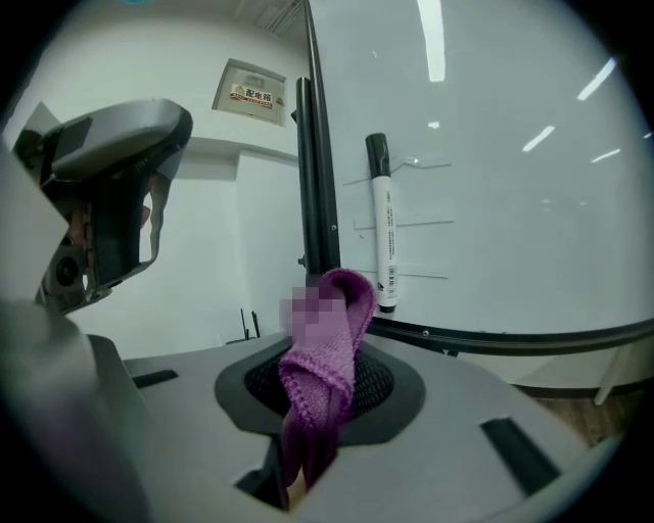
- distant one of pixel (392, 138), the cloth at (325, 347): pixel (392, 138)
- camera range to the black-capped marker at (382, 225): 12.4 cm
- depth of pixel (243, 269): 84.1 cm
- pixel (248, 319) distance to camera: 82.5 cm
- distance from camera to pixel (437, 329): 10.7 cm
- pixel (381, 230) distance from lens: 12.5 cm
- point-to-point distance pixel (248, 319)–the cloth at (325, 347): 94.6 cm
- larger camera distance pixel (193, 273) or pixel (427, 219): pixel (193, 273)
